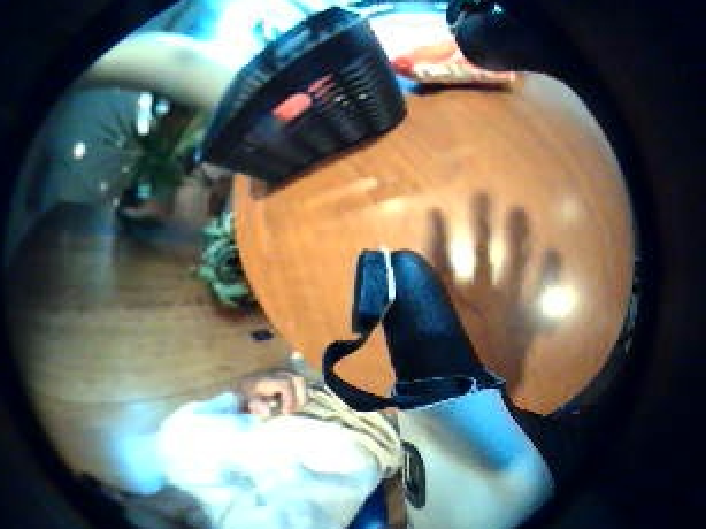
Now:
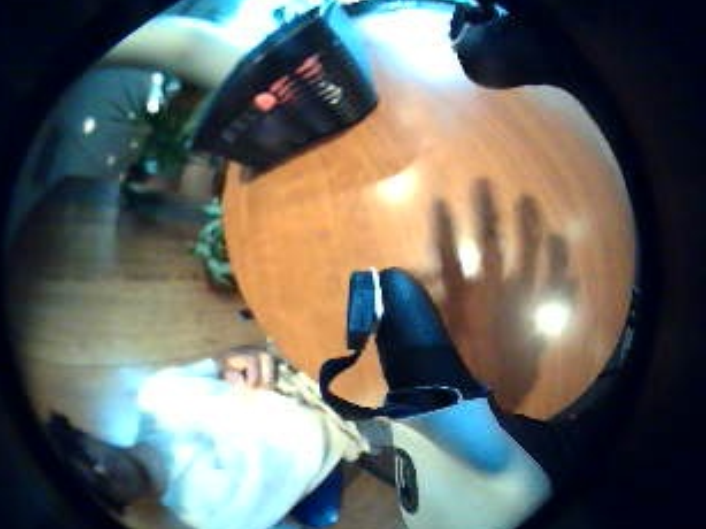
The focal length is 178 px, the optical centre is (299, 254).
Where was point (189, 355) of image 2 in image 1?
[204, 384]
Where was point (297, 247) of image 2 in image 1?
[337, 264]
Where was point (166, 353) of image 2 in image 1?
[179, 384]
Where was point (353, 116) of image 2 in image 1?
[383, 124]
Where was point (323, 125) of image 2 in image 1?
[350, 134]
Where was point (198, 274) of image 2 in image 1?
[204, 299]
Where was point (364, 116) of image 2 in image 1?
[396, 124]
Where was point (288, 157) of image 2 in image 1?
[308, 170]
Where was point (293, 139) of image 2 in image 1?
[317, 149]
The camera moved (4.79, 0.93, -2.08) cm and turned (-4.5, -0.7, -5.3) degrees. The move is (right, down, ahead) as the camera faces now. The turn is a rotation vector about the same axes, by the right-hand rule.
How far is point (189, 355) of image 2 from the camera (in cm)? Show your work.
In image 1: (204, 384)
Lens distortion: too large to triangulate
Depth: about 58.1 cm
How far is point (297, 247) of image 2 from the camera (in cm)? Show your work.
In image 1: (337, 264)
Lens distortion: small
Without the rotation = (337, 264) rotated by (4.5, 0.7, 5.3) degrees = (339, 254)
Disparity in x = 339 - 297 = 42 px
Pixels from centre = 339 - 299 = 40 px
Depth = (focal length * move right - pixels from centre * move ahead) / disparity = (178 * 4.79 - 40 * (-2.08)) / 42 = (852.62 - (-83.2)) / 42 = 935.82 / 42 = 22.3 cm
